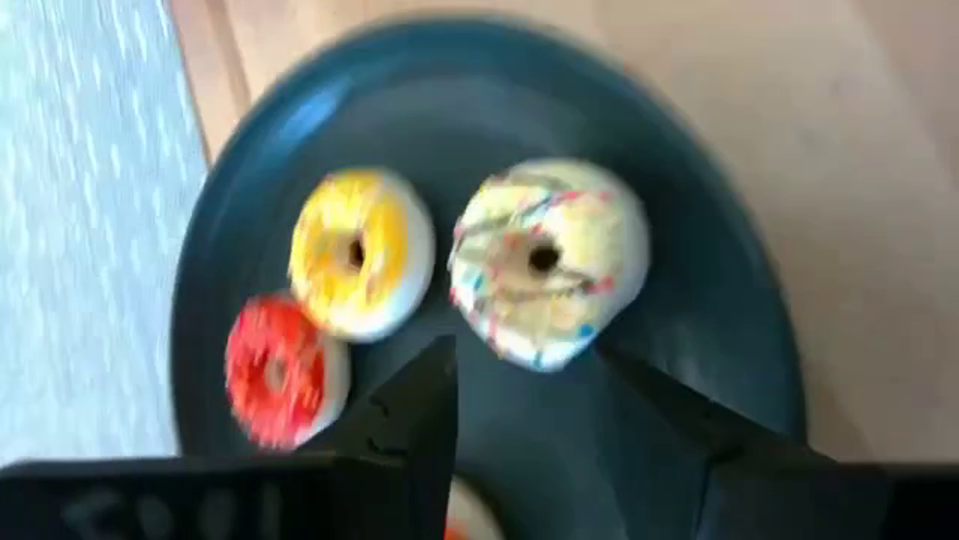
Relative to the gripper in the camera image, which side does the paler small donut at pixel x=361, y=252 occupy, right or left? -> left
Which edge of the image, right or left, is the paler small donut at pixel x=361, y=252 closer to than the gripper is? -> left
